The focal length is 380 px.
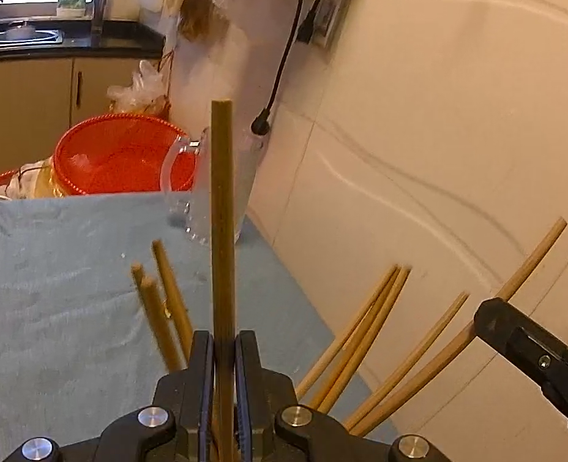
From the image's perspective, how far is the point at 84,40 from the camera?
1196 mm

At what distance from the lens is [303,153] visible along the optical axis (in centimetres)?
65.2

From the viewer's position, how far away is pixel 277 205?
73.4 cm

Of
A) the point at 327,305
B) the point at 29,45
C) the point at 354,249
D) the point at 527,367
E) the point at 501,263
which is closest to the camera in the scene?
the point at 527,367

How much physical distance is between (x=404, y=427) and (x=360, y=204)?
33.8 cm

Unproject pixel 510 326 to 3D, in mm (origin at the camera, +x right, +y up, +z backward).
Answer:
(94, -37, -130)

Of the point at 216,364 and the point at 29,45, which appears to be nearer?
the point at 216,364

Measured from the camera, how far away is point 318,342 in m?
0.428

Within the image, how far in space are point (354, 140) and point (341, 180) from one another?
0.223 ft

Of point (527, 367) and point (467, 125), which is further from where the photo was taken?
point (467, 125)

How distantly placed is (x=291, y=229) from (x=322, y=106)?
0.231 meters

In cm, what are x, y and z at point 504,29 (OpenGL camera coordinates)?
(25.5, 22.2, -32.3)

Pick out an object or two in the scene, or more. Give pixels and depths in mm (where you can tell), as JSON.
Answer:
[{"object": "frosted glass mug", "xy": [191, 204]}, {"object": "white wall", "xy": [504, 113], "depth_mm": 349}, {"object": "red basin", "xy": [124, 155], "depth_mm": 916}]

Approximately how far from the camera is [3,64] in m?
0.957

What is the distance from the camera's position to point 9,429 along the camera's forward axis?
21.7cm

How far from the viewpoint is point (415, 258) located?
474 mm

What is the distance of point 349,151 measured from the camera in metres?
0.563

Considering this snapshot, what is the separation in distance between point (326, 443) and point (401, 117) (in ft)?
1.544
